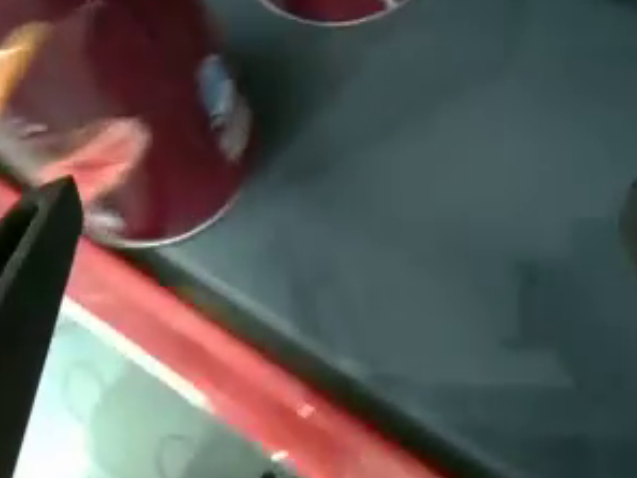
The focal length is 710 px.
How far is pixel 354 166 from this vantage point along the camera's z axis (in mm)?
210

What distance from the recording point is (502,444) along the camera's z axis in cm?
17.6

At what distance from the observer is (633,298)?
18.5cm

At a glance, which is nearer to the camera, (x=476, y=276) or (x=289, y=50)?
(x=476, y=276)

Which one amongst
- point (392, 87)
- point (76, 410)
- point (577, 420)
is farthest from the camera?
point (76, 410)

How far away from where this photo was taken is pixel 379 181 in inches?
8.15

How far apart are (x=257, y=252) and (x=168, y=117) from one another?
5.8cm

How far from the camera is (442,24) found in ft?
0.740

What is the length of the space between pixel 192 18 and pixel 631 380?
135 millimetres

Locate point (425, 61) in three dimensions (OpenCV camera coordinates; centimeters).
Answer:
(3.3, -5.5, 22.1)

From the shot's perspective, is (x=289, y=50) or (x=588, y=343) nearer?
(x=588, y=343)

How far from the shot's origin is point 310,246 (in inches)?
7.95

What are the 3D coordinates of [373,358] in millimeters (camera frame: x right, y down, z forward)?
(14, 31, 187)

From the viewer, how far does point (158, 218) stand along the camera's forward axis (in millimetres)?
188

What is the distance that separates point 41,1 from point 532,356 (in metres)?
0.139

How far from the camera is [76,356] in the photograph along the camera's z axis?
1184 millimetres

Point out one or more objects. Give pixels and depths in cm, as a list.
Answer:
- grey shelf board (554, 270): 19.0 cm

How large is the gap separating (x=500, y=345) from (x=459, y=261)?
0.98 inches
